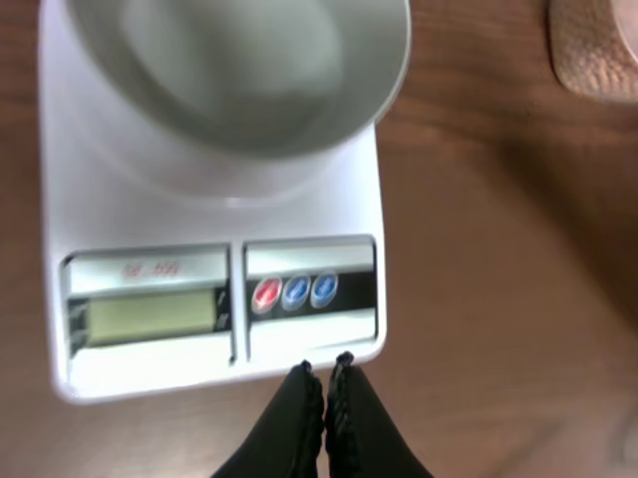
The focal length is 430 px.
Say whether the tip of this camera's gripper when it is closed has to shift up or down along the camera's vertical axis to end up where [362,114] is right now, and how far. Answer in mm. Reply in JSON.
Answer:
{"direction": "up", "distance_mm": 81}

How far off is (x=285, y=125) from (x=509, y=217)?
0.168 metres

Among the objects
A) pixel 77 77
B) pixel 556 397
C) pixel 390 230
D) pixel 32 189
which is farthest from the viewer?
pixel 556 397

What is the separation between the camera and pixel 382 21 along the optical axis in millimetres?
176

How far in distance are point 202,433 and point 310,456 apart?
16.0 centimetres

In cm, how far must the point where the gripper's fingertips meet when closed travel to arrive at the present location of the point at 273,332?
11.5

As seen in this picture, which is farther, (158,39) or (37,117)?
(37,117)

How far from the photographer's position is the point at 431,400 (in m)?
0.248

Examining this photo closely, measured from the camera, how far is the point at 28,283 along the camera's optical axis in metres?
0.192

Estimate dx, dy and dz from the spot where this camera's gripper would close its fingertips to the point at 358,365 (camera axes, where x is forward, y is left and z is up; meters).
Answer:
(0.141, -0.020, -0.036)

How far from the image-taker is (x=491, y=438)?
258 mm

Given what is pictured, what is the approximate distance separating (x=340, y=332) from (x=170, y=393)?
3.41 inches

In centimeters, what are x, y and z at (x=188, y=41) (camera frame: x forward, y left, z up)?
(18.3, 5.5, 8.4)

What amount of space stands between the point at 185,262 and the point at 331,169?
0.083 meters

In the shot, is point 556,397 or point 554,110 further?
point 554,110

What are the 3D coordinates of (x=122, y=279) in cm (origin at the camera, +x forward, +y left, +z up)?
(18.6, 8.4, -1.7)

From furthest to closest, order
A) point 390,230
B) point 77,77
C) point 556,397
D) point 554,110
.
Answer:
point 554,110, point 556,397, point 390,230, point 77,77

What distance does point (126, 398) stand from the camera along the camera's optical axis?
200mm

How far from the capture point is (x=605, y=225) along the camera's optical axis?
30.3 cm

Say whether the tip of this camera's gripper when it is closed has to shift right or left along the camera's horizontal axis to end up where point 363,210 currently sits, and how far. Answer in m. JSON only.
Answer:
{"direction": "right", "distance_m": 0.022}

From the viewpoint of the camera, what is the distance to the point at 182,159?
0.184 metres

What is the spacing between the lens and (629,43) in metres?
0.233

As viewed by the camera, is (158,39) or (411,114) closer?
(158,39)

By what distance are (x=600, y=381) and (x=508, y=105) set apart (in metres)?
0.199

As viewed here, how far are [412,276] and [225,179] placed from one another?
12.3 centimetres

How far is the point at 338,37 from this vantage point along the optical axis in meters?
0.199

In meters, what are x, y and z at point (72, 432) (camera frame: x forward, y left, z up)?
(0.192, 0.109, -0.086)
